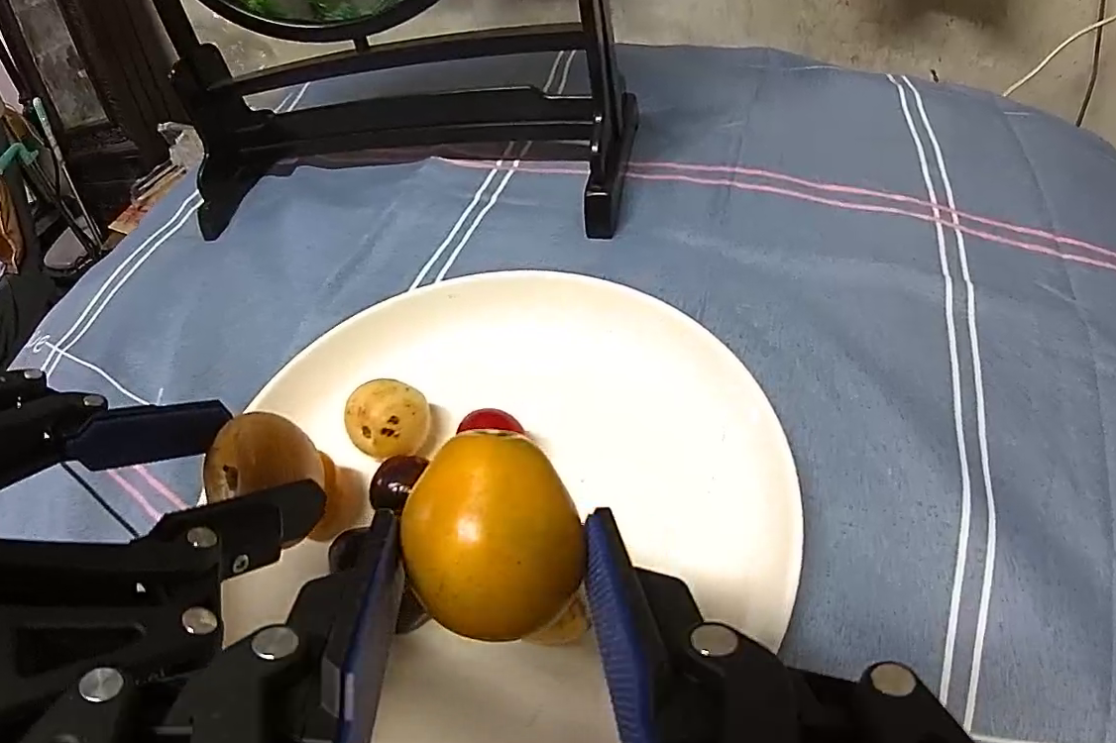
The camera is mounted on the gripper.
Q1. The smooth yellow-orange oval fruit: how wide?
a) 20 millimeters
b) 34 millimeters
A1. b) 34 millimeters

